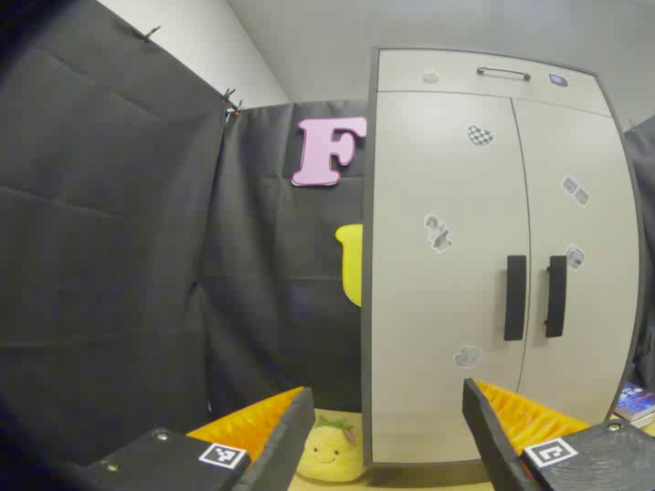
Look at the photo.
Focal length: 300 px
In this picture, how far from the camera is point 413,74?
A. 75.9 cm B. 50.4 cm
B
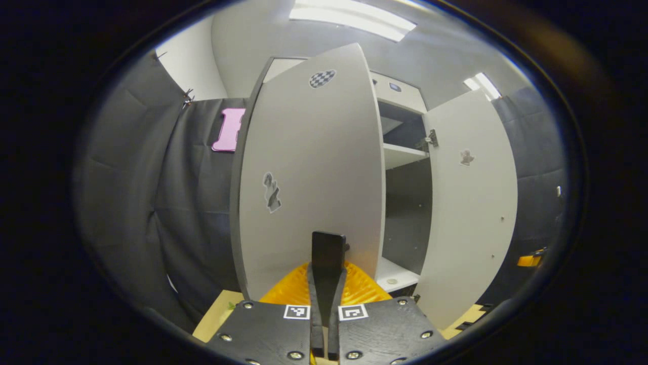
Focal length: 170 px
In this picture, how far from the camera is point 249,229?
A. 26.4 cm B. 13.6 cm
A
